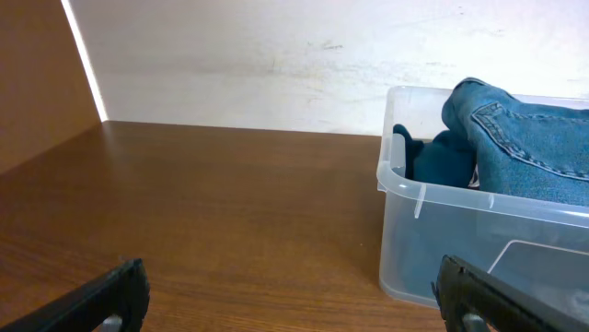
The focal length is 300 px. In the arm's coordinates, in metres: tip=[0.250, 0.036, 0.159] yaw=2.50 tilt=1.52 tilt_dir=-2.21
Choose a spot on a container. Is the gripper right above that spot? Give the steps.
Container: pixel (520, 236)
Going straight down, the gripper lands: below the image
Gap right in the image ≈ 0.153 m
Gap up in the image ≈ 0.087 m
Image right, in the arm's axes = (cos(yaw), sin(yaw)) = (cos(2.50), sin(2.50)) = (-0.801, 0.598)
Image up, in the arm's axes = (-sin(yaw), cos(yaw)) = (-0.598, -0.801)
Move = gap right × image right + gap up × image up = 0.153 × (-0.801, 0.598) + 0.087 × (-0.598, -0.801) = (-0.175, 0.022) m
Goal = tip + move = (0.250, 0.036) + (-0.175, 0.022) = (0.075, 0.058) m
Distance to move = √((-0.175)² + 0.022²) = 0.176 m
Lined up (within 0.02 m)? 0.176 ≥ 0.02, so no
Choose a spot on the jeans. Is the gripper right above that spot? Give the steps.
Jeans: pixel (528, 137)
Going straight down, the gripper lands: below the image
Gap right in the image ≈ 0.214 m
Gap up in the image ≈ 0.185 m
Image right, in the arm's axes = (cos(yaw), sin(yaw)) = (cos(2.50), sin(2.50)) = (-0.801, 0.598)
Image up, in the arm's axes = (-sin(yaw), cos(yaw)) = (-0.598, -0.801)
Move = gap right × image right + gap up × image up = 0.214 × (-0.801, 0.598) + 0.185 × (-0.598, -0.801) = (-0.282, -0.020) m
Goal = tip + move = (0.250, 0.036) + (-0.282, -0.020) = (-0.032, 0.016) m
Distance to move = √((-0.282)² + (-0.020)²) = 0.283 m
Lined up (within 0.02 m)? 0.283 ≥ 0.02, so no
